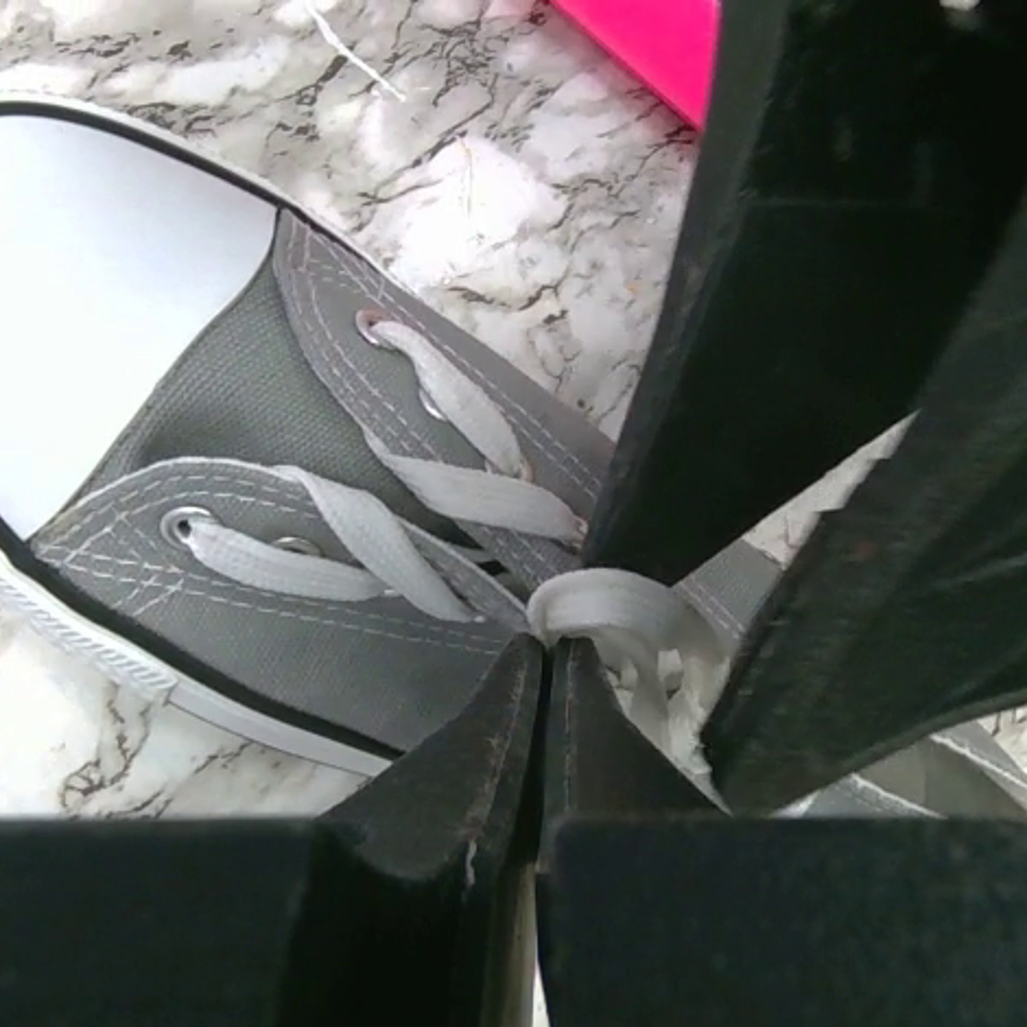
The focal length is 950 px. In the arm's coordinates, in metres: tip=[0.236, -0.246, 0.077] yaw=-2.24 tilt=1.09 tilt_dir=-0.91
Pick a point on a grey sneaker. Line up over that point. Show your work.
Grey sneaker: at (239, 470)
Going straight down, the gripper lands at: (553, 655)
Gap right in the picture ≈ -0.047 m
Gap up in the picture ≈ 0.028 m
Picture right, in the arm's axes = (cos(yaw), sin(yaw)) = (cos(-2.24), sin(-2.24)) = (-0.620, -0.784)
Picture up, in the arm's axes = (-sin(yaw), cos(yaw)) = (0.784, -0.620)
Move = gap right × picture right + gap up × picture up = -0.047 × (-0.620, -0.784) + 0.028 × (0.784, -0.620) = (0.051, 0.019) m
New position = tip + move = (0.236, -0.246) + (0.051, 0.019) = (0.287, -0.227) m
Distance to move = √(0.051² + 0.019²) = 0.054 m
Lined up already (within 0.02 m)? 0.054 ≥ 0.02, so no
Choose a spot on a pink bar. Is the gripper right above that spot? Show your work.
Pink bar: at (676, 64)
Going straight down, the gripper lands at: (553, 655)
Gap right in the picture ≈ 0.052 m
Gap up in the picture ≈ 0.149 m
Picture right, in the arm's axes = (cos(yaw), sin(yaw)) = (cos(-2.24), sin(-2.24)) = (-0.620, -0.784)
Picture up, in the arm's axes = (-sin(yaw), cos(yaw)) = (0.784, -0.620)
Move = gap right × picture right + gap up × picture up = 0.052 × (-0.620, -0.784) + 0.149 × (0.784, -0.620) = (0.085, -0.133) m
New position = tip + move = (0.236, -0.246) + (0.085, -0.133) = (0.321, -0.379) m
Distance to move = √(0.085² + (-0.133)²) = 0.158 m
Lined up (within 0.02 m)? 0.158 ≥ 0.02, so no
